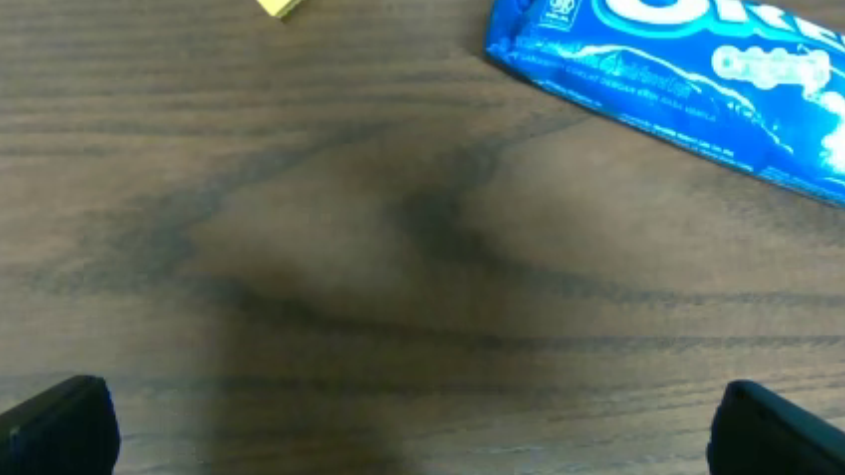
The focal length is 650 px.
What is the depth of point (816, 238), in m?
0.204
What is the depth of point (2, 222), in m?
0.205
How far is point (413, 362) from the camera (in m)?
0.191
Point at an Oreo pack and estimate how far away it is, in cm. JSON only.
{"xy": [808, 106], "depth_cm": 18.0}
